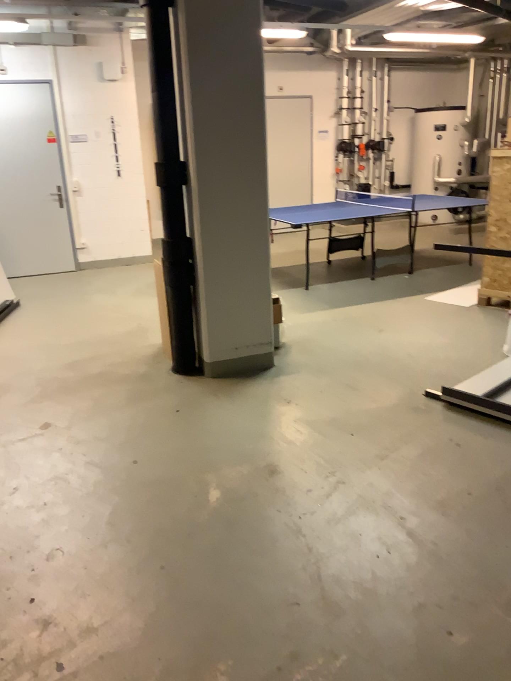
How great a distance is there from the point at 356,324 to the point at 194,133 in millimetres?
2312

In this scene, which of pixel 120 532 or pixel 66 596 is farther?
pixel 120 532

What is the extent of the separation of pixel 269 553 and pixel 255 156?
2388mm

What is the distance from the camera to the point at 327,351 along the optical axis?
4328mm

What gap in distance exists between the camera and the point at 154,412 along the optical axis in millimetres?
3410

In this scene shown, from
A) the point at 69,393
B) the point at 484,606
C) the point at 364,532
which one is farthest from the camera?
the point at 69,393

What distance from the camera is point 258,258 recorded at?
12.4 ft

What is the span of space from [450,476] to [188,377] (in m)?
1.88

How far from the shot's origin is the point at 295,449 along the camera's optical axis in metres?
2.94

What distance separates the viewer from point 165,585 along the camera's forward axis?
2.06 metres

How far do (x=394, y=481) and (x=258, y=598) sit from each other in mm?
939

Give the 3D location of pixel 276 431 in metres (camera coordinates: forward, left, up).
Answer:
(3.14, -0.12, -0.54)

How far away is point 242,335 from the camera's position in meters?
3.89

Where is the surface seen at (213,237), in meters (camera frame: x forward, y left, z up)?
(3.65, 0.27, 0.62)

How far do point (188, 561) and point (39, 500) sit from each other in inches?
33.5

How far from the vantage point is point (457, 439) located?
118 inches

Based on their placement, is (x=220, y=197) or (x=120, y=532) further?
(x=220, y=197)

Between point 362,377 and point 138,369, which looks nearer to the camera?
point 362,377

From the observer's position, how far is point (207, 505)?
251 centimetres

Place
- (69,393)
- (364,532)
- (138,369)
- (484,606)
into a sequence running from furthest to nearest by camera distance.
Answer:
(138,369) → (69,393) → (364,532) → (484,606)

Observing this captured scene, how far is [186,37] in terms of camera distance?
3244 mm

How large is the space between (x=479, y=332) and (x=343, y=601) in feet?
10.4

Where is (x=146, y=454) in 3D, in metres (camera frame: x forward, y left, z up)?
(2.94, 0.56, -0.63)
